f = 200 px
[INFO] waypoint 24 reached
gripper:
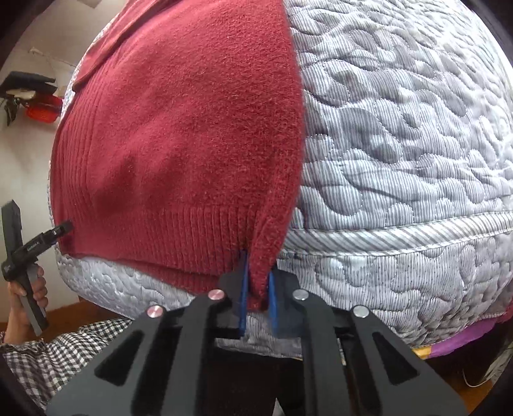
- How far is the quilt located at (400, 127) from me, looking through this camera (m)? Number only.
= 0.090
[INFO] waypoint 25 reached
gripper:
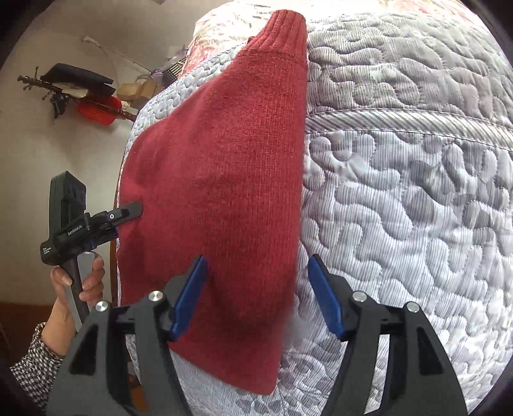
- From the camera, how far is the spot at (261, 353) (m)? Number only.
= 0.118
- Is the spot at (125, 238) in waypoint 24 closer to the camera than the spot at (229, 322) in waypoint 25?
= No
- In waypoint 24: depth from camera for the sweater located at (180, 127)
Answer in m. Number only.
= 0.122
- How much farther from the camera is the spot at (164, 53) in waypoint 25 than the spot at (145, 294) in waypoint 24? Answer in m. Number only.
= 1.224
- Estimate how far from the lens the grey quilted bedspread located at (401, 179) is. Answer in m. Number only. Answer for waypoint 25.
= 0.101
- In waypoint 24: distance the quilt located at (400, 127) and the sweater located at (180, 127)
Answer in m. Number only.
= 0.146
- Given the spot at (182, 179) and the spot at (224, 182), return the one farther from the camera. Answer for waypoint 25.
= spot at (182, 179)
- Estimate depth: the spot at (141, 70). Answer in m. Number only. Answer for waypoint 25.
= 1.600
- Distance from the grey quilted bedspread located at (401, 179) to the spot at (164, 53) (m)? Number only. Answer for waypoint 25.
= 2.351
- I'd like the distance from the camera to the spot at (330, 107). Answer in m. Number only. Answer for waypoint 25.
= 0.123
